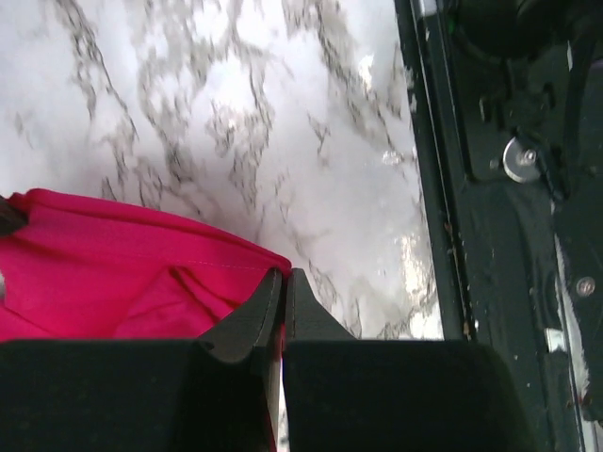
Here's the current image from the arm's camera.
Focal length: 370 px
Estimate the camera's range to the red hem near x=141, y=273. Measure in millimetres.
210 mm.
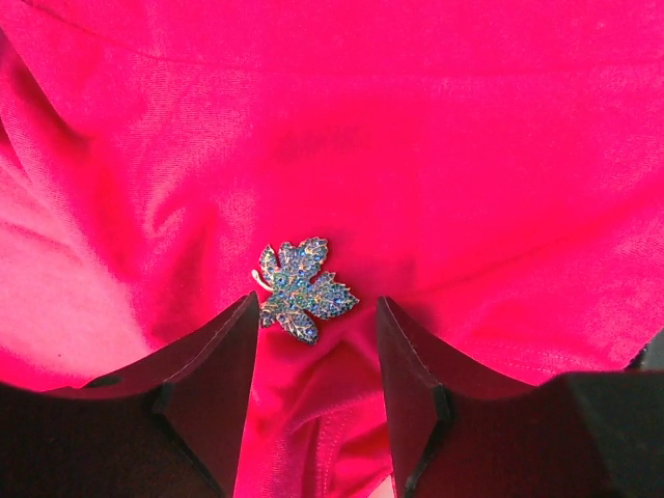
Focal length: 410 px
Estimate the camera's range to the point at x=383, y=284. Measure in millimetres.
151 mm.
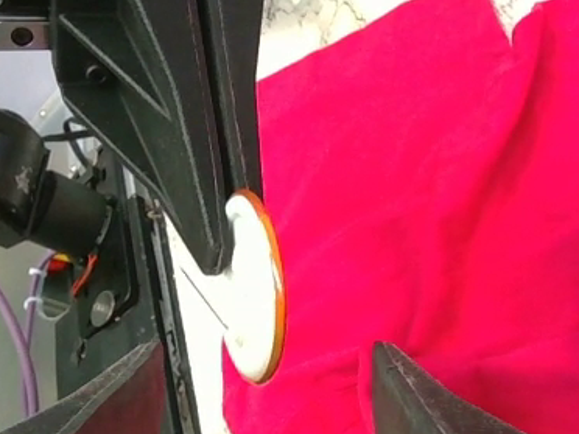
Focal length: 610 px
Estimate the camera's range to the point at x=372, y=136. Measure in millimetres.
368 mm.
